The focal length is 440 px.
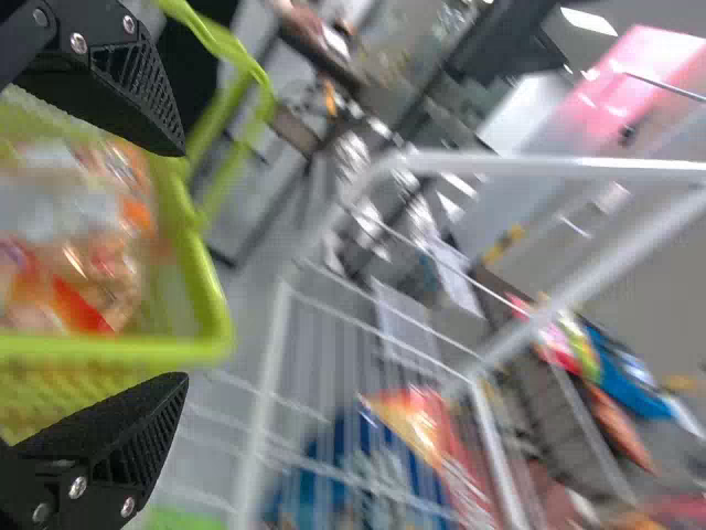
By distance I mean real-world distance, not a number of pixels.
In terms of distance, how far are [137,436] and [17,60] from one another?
0.098m

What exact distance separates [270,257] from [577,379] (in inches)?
55.69

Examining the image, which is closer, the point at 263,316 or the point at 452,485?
the point at 452,485

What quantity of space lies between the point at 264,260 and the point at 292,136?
2.007ft

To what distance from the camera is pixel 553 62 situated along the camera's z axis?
6.047 feet

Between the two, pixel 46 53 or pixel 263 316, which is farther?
pixel 263 316

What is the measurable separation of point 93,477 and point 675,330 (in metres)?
2.173

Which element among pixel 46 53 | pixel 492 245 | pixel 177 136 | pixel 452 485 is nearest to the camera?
pixel 46 53

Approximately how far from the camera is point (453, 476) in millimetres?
384

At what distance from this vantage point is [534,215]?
2.128 m

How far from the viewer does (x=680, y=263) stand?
1624 mm

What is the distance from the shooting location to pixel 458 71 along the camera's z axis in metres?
1.925

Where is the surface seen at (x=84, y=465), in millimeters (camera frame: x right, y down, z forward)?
(-65, 48, 103)

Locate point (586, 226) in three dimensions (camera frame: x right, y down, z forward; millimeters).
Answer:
(927, -145, 1755)

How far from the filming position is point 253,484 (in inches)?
9.97

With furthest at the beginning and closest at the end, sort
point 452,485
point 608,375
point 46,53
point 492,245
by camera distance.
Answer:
point 492,245, point 608,375, point 452,485, point 46,53

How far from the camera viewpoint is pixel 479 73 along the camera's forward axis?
1883 mm

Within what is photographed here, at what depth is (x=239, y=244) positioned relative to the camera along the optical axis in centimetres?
197.5

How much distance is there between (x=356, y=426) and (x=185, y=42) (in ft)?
4.632

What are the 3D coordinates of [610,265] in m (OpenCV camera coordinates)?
(0.242, 0.003, 0.414)

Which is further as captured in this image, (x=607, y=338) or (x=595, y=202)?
(x=595, y=202)

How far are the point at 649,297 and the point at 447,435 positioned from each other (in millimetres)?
1686

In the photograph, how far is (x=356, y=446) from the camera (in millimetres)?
392
